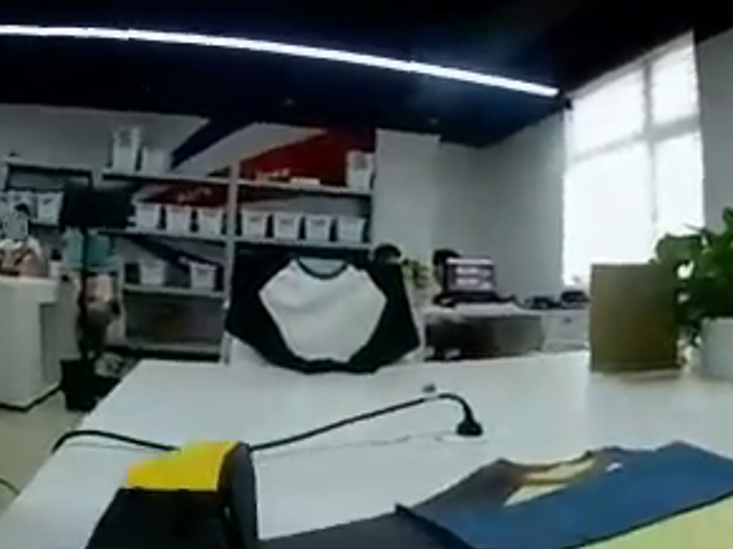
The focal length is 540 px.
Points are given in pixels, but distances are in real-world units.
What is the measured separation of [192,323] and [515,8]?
13.195 feet

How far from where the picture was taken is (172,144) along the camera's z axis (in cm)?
535.0

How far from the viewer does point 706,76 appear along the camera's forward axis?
267.8 cm

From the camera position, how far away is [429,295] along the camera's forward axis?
357.5 centimetres

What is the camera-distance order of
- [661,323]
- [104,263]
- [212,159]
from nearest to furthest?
[661,323]
[104,263]
[212,159]

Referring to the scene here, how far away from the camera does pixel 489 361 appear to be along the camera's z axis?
1294mm

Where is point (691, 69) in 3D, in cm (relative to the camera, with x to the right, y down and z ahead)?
(212.0, -139.0, 286.7)

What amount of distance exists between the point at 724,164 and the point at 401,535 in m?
3.112

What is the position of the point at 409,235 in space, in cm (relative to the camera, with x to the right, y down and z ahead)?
(44.4, -40.3, 547.9)

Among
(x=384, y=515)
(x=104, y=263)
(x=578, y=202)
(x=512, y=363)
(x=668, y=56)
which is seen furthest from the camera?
(x=578, y=202)

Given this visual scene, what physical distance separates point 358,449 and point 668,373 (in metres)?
0.740

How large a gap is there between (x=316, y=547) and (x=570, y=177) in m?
4.532

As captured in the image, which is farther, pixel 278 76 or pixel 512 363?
pixel 278 76

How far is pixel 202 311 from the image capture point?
5115 mm

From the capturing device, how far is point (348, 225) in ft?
17.581

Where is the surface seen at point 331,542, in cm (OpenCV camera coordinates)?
(-4.4, 21.4, 39.4)

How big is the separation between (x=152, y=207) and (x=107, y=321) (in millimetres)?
1424

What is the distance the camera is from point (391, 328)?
133.3cm

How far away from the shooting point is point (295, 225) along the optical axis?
524.6 centimetres

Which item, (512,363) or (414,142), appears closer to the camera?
(512,363)

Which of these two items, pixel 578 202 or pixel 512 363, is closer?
pixel 512 363

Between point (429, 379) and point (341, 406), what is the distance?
0.985 ft

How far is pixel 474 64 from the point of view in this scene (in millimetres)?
4022
